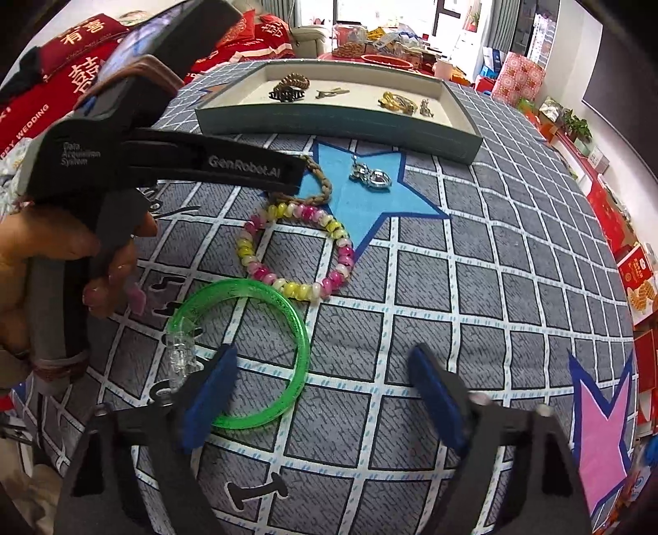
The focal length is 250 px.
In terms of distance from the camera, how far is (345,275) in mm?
135

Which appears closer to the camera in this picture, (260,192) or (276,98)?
(260,192)

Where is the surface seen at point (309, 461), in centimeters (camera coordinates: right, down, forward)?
(-0.6, 8.2, 9.4)

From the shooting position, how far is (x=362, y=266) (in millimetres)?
145

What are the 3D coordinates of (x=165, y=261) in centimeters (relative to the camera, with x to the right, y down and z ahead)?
(-10.5, -1.3, 14.7)

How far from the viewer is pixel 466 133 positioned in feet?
0.56

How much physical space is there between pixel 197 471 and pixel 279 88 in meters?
0.39

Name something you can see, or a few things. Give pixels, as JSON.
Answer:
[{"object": "pink-and-yellow bead bracelet", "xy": [294, 251]}, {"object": "clear clip", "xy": [181, 350]}, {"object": "green bangle", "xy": [251, 354]}]

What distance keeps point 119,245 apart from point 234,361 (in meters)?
0.08

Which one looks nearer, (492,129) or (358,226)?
(358,226)

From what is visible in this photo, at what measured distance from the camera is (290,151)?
0.661 feet

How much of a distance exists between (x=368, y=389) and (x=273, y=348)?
0.05 metres

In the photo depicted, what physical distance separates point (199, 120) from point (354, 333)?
0.26 meters

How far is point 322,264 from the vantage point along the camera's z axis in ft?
0.48

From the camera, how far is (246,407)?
4.18 inches

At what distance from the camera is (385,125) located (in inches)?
7.49

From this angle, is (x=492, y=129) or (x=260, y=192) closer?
(x=260, y=192)

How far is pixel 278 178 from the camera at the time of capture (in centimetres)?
11.4
